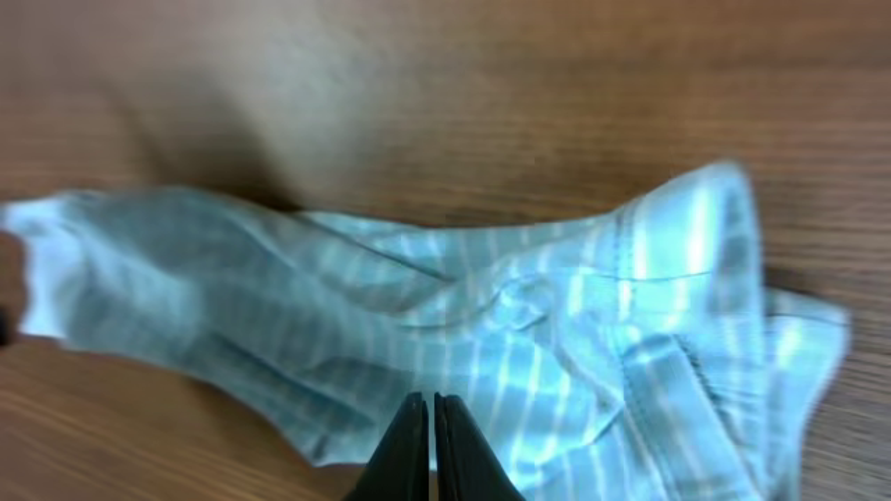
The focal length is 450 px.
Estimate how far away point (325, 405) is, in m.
0.174
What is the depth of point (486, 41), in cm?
14.5
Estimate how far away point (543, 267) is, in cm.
13.3
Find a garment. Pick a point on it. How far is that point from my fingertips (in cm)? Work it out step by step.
Where the fingertips would meet: at (440, 415), depth ≈ 9.5 cm
Garment: at (638, 369), depth ≈ 12.8 cm
Ahead = object depth − fingertip depth = 12.8 − 9.5 = 3.3 cm
Right of the fingertips ≈ 5.6 cm
Down from the fingertips ≈ 0.0 cm
Straight-line distance = √(ahead² + right² + down²) = √(3.3² + 5.6² + 0.0²) = 6.5 cm
